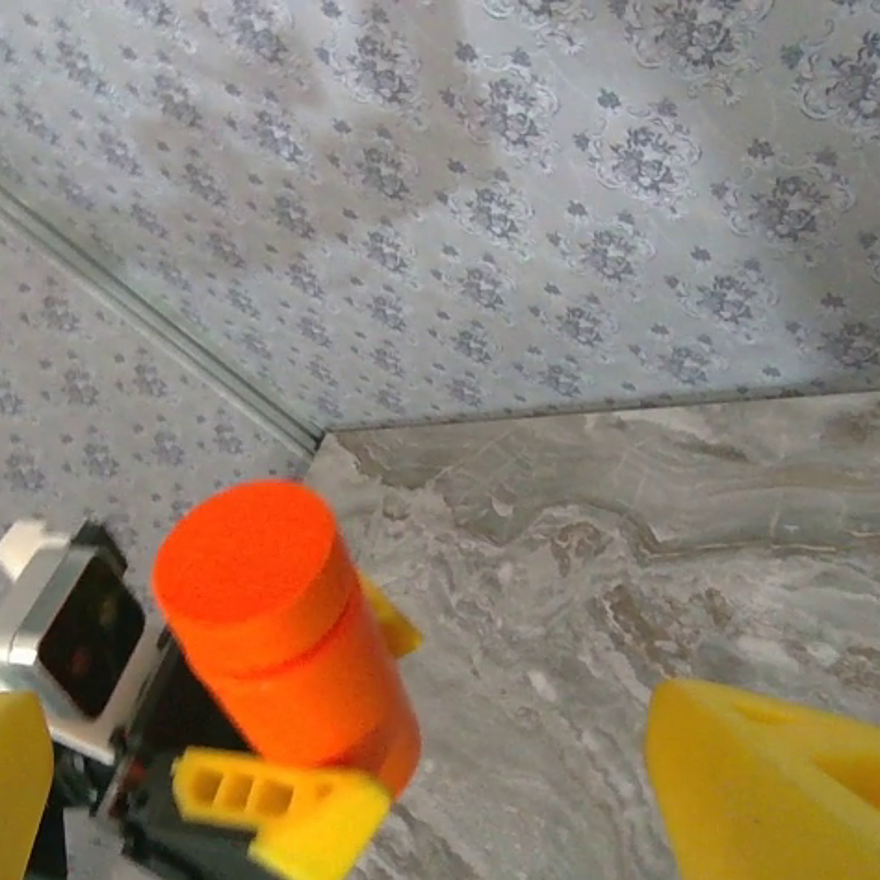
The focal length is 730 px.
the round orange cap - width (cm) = 4.8
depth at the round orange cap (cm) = 18.1
